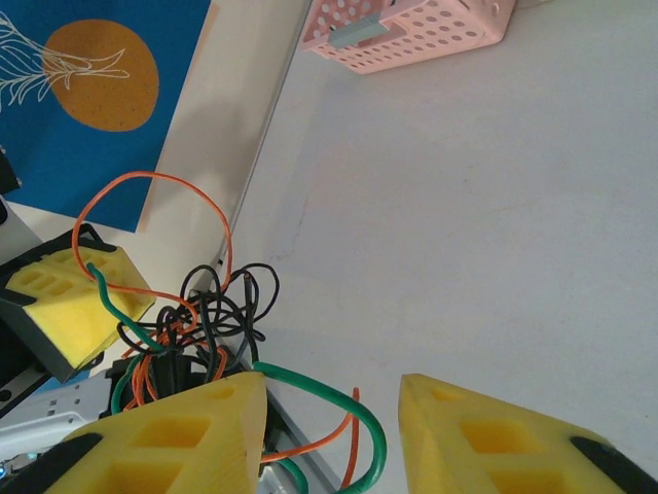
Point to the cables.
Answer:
(207, 314)

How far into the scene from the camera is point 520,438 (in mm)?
66

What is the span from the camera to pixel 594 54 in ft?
0.847

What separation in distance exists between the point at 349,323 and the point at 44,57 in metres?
0.576

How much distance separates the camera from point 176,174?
70.1 cm

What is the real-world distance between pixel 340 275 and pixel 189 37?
1.677 ft

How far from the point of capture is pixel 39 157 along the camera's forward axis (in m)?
0.592

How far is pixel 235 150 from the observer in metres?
0.747

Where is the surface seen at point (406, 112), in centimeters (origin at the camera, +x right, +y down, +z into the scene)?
(7.8, -13.1, 39.4)

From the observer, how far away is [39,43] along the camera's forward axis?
56.4 centimetres

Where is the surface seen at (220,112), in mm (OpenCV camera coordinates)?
(-189, -239, 717)

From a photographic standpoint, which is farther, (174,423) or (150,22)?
(150,22)

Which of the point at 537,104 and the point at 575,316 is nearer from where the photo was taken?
the point at 575,316

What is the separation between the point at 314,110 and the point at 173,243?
0.360 metres

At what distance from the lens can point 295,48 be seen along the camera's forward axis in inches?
27.43

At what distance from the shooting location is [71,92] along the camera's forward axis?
0.595 metres

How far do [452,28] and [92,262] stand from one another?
303 mm

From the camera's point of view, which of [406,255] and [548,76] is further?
[406,255]
